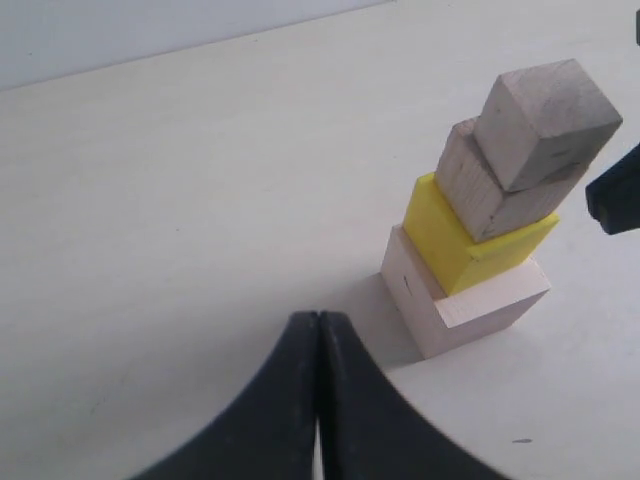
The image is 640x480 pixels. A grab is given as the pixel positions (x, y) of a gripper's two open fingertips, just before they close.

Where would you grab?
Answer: [[461, 107], [615, 177]]

